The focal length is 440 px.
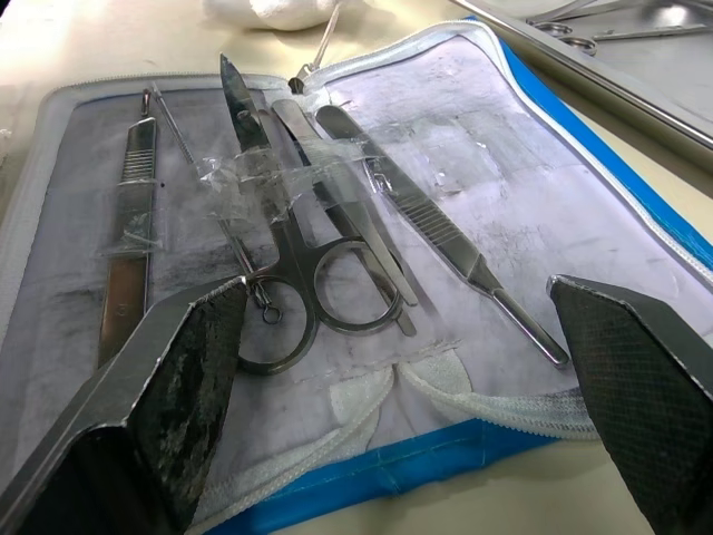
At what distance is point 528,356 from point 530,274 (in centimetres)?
2.4

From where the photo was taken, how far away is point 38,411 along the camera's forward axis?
0.258 ft

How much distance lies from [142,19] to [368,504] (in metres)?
0.246

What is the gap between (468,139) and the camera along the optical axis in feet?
0.455

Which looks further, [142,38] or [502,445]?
[142,38]

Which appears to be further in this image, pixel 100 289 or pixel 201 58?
pixel 201 58

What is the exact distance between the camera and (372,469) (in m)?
0.077

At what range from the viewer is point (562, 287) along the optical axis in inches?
3.76

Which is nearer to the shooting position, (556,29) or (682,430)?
(682,430)

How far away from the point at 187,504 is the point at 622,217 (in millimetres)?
118

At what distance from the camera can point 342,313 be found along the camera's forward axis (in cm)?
9.9

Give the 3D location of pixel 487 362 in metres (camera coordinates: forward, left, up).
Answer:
(0.089, -0.027, -0.020)

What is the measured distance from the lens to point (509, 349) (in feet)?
0.300

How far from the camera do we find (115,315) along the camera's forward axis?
0.308 feet

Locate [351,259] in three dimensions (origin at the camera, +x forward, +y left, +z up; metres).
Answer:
(0.109, 0.001, 0.001)

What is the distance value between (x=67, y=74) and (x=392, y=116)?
142 mm

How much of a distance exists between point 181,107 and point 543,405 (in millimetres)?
138

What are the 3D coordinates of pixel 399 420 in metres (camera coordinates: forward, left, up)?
(0.082, -0.008, -0.030)

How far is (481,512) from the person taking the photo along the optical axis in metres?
0.073

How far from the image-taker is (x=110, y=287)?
0.099 meters

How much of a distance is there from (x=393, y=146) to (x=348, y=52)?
0.245ft

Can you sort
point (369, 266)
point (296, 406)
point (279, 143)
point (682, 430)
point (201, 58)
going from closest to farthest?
point (682, 430) < point (296, 406) < point (369, 266) < point (279, 143) < point (201, 58)

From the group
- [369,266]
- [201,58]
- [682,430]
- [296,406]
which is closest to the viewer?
[682,430]
